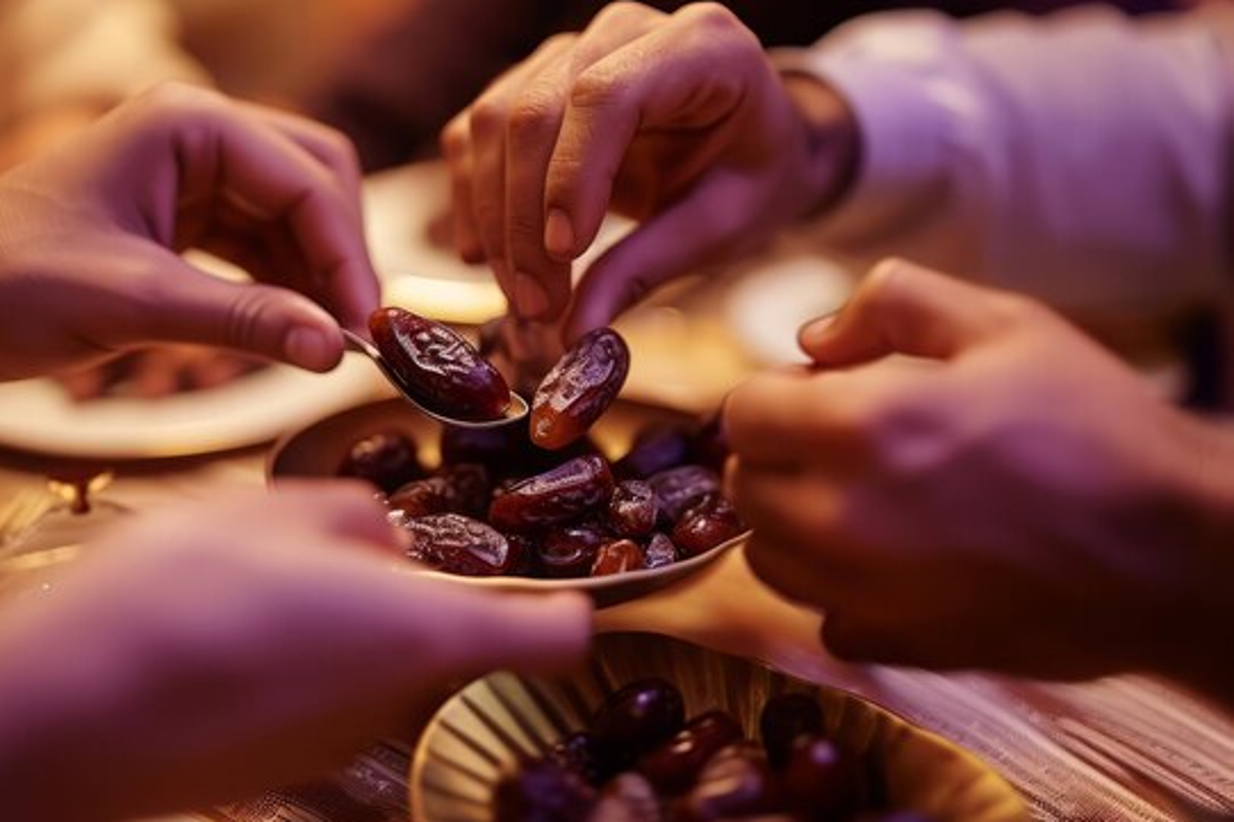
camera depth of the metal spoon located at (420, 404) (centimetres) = 56.2
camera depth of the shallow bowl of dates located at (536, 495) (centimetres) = 52.4
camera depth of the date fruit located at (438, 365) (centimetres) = 55.4
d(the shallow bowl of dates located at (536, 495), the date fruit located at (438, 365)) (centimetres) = 5.4
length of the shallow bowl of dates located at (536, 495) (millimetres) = 134
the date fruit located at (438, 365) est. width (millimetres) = 22
